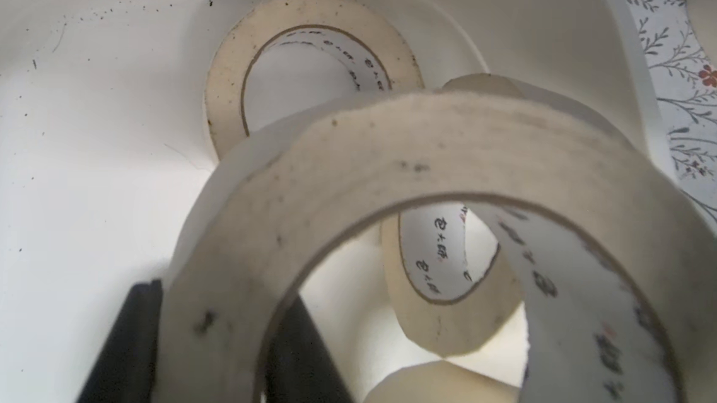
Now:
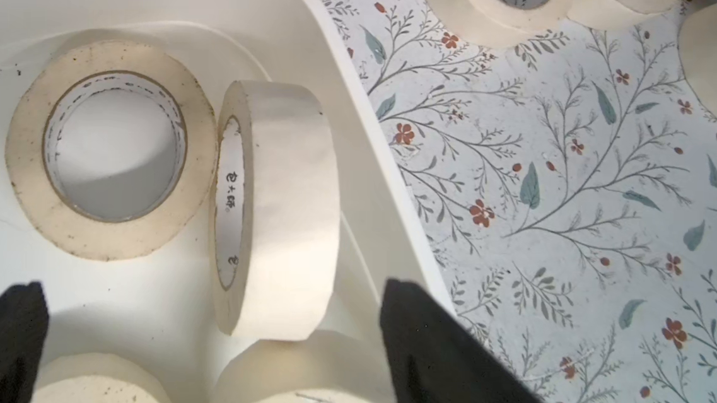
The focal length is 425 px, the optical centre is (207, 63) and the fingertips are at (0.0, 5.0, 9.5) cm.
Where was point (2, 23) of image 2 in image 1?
out of view
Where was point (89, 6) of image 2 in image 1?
out of view
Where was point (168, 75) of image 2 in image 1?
[383, 45]
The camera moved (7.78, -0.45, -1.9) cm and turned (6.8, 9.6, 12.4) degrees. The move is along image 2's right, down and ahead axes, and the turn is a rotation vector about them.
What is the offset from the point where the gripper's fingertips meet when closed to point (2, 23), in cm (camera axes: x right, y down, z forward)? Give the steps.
Match in image 1: out of view, so can't triangulate
Depth ~ 24.8 cm
Right of the camera = (x - centre x) * depth / focal length = (2 - 207) * 24.8 / 425 = -12.0 cm
Down from the camera = (y - centre y) * depth / focal length = (23 - 63) * 24.8 / 425 = -2.3 cm
Offset = (right, down, depth) - fingertips = (-12.0, -2.3, 24.8) - (0.0, 5.0, 9.5) = (-12.0, -7.3, 15.3) cm
If I closed now, would that point be between the fingertips? no
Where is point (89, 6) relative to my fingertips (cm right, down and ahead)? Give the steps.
Match in image 1: out of view, so can't triangulate
Depth ~ 25.7 cm
Right of the camera ~ -7.1 cm
Down from the camera ~ -3.2 cm
Offset = (right, down, depth) - fingertips = (-7.1, -3.2, 25.7) - (0.0, 5.0, 9.5) = (-7.1, -8.2, 16.2) cm
If I closed now, would that point be between the fingertips? no
